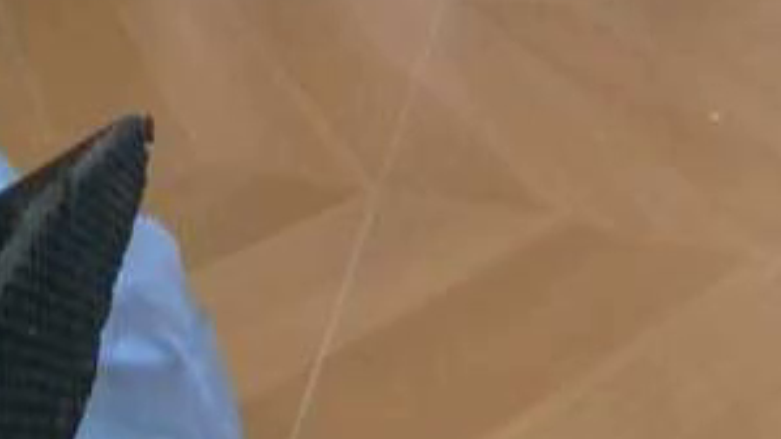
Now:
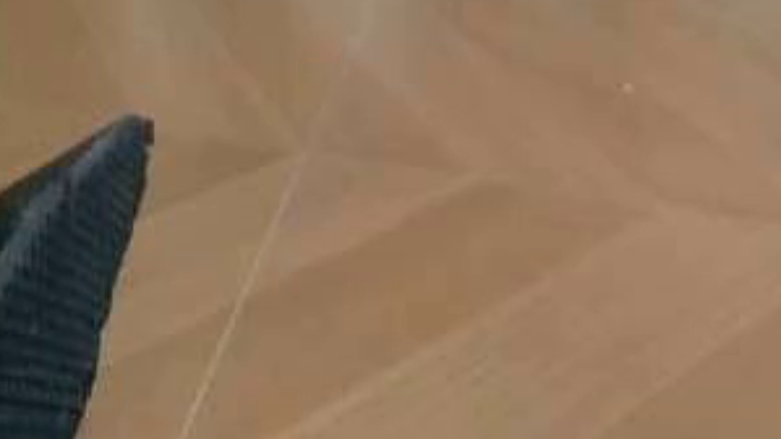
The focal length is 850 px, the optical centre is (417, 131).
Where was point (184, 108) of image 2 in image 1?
[246, 140]
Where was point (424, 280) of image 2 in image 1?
[513, 335]
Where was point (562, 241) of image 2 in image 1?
[659, 291]
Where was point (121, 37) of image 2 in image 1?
[176, 62]
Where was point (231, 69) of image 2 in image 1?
[292, 96]
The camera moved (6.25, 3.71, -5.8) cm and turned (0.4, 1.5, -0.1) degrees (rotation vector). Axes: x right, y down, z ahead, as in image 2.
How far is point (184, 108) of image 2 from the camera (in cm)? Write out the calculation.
Match in image 1: (246, 140)
Lens distortion: small
Without the rotation = (246, 140) rotated by (-0.4, -1.5, 0.1) degrees = (223, 146)
Parallax in x = 223 − 184 = 39 px
Pixels from centre = 223 − 417 = -194 px
Depth = (focal length × move right − pixels from centre × move ahead) / parallax = (850 × 6.25 − (-194) × (-5.8)) / 39 = (5312.5 − 1125.2) / 39 = 4187.3 / 39 = 107.4 cm
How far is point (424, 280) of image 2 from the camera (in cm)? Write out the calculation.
Match in image 1: (513, 335)
Lens distortion: small, but non-square pixels can throw off triangulation
Depth by eye ≈ 85.7 cm
